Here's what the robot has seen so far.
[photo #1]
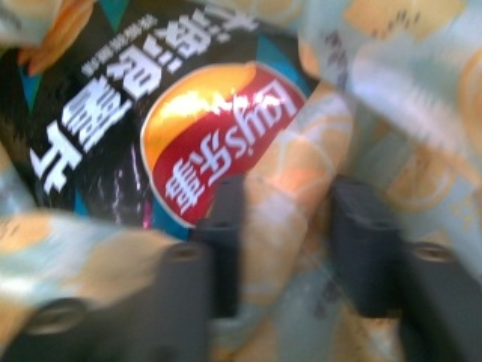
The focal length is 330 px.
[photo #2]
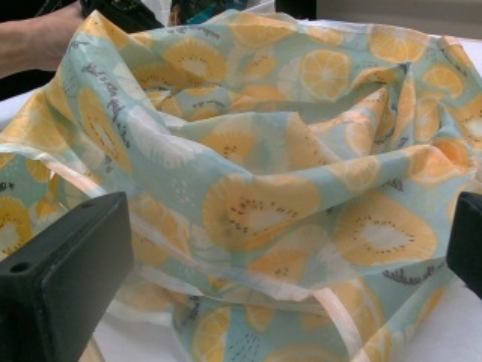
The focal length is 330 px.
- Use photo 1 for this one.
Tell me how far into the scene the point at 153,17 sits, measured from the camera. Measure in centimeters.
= 13.2
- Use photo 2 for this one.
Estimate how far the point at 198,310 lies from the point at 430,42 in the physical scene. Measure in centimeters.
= 25.2
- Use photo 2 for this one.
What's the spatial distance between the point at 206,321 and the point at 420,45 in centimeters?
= 25.3
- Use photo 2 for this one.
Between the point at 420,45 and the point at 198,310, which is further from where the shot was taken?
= point at 420,45
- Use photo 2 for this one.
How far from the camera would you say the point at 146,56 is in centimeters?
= 26.1
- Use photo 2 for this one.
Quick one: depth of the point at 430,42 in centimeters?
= 24.3
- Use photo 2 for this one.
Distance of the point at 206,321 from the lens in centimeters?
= 16.4
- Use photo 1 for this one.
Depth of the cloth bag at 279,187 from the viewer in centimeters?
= 8.1
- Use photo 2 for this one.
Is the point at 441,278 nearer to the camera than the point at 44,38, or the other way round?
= point at 441,278
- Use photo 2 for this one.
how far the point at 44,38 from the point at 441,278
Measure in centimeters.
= 42.8
